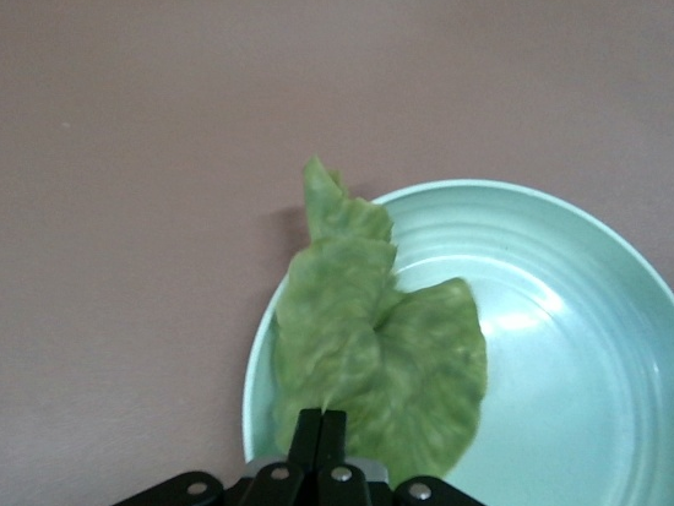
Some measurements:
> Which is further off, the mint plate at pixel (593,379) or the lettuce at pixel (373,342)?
the mint plate
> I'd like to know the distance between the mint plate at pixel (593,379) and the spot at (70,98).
29.0 centimetres
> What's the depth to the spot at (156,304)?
21.9 centimetres
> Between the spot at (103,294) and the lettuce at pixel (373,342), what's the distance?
13.1 centimetres
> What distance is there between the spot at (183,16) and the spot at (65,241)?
13.7 centimetres
